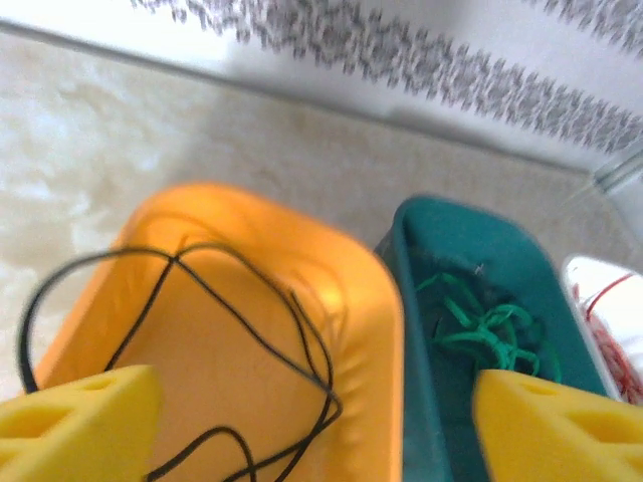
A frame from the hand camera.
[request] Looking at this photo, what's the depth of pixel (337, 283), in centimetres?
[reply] ~27.8 centimetres
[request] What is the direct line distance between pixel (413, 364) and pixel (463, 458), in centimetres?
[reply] ~10.3 centimetres
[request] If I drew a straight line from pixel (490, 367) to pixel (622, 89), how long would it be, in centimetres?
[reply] ~47.4 centimetres
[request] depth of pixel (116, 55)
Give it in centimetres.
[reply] ~35.6 centimetres
